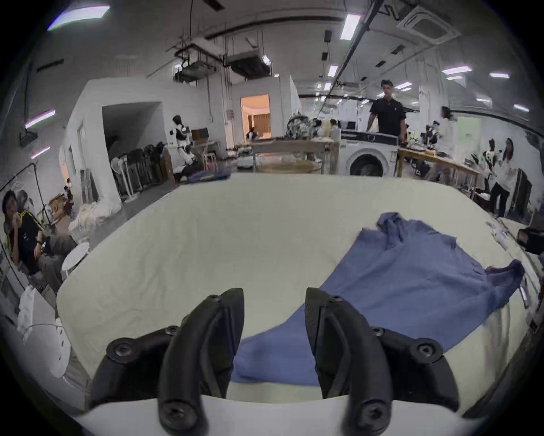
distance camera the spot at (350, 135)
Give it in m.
1.183 metres
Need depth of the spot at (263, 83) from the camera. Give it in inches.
186.1 inches
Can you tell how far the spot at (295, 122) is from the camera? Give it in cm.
143.7 centimetres
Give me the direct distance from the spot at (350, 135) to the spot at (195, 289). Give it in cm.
150.1 centimetres
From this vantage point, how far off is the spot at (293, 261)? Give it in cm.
34.2 centimetres
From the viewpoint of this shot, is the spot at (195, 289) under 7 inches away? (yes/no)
no
